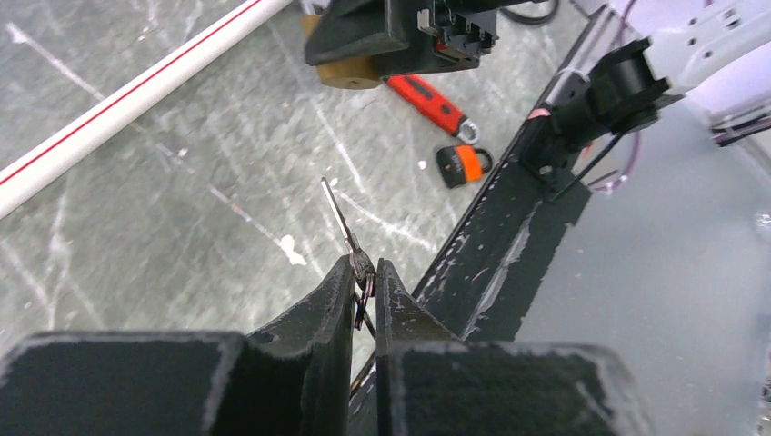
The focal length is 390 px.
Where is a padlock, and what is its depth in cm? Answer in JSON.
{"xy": [461, 167], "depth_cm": 43.4}
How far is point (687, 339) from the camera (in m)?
0.529
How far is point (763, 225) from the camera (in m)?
0.660
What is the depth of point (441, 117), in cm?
45.4
